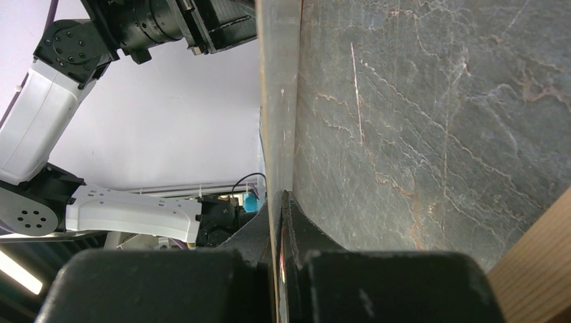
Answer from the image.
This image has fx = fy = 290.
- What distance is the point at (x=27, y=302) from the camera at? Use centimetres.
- 241.0 centimeters or so.
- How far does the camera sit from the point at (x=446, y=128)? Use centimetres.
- Around 11.7 centimeters.
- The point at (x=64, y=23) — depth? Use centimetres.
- Approximately 32.9 centimeters.
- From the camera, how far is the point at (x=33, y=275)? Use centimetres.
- About 240.0 centimeters from the camera.
